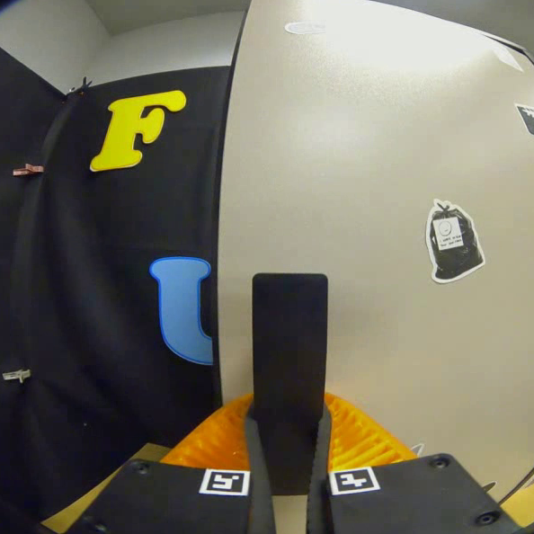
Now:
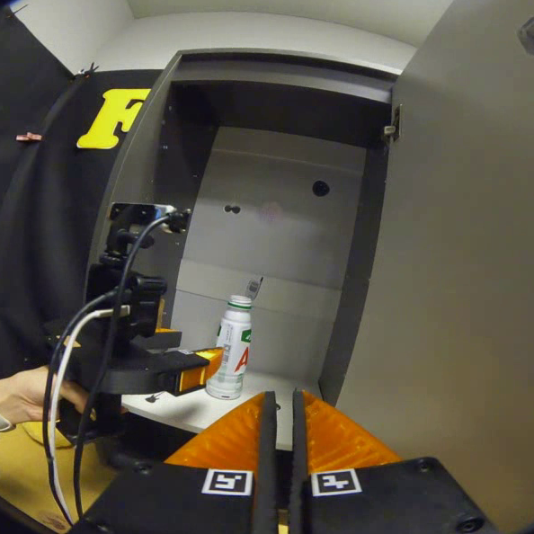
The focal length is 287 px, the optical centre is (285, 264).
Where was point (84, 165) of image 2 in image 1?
[105, 191]
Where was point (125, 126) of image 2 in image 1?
[147, 137]
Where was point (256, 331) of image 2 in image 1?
hidden
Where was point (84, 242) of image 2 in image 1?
[126, 281]
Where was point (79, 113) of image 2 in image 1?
[84, 133]
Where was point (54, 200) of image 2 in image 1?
[77, 235]
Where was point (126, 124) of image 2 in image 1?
[148, 134]
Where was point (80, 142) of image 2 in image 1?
[94, 165]
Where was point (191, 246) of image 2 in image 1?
hidden
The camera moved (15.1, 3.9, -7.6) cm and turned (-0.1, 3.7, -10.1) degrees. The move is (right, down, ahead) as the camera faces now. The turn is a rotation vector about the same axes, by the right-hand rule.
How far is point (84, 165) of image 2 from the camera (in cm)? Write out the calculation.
Same point in image 1: (105, 191)
Lens distortion: too large to triangulate
Depth ≈ 69.6 cm
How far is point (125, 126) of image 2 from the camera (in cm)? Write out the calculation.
Same point in image 1: (147, 137)
Lens distortion: too large to triangulate
Depth ≈ 71.0 cm
